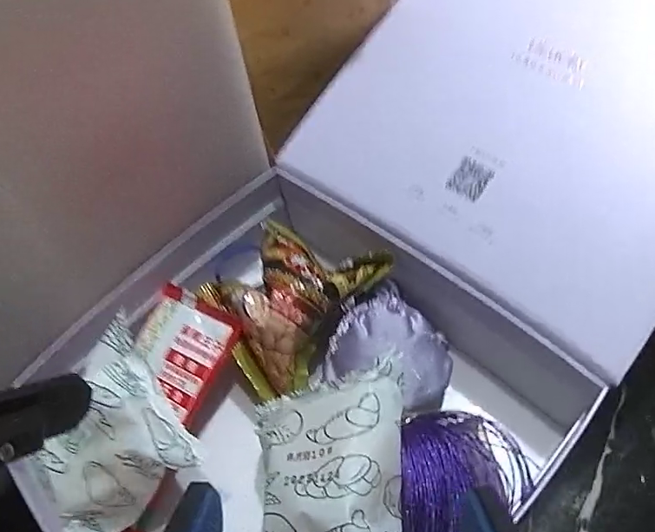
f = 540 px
Query: I want to know how far the spot at pixel (x=249, y=226) is from the camera.
Result: Approximately 30.9 cm
Query: whats closer to the camera the spot at pixel (x=392, y=203) or the spot at pixel (x=390, y=357)
Result: The spot at pixel (x=390, y=357)
Query: Which is the more distant of the spot at pixel (x=395, y=78) and the spot at pixel (x=595, y=246)?
Result: The spot at pixel (x=395, y=78)
Query: Give an estimate of the distance between the spot at pixel (x=392, y=203) and the spot at pixel (x=249, y=226).
Result: Approximately 9.1 cm
Query: What's the depth of the spot at pixel (x=60, y=371) in this frame?
Result: Approximately 27.4 cm
Query: i need the depth for the spot at pixel (x=446, y=40)
Result: Approximately 27.3 cm
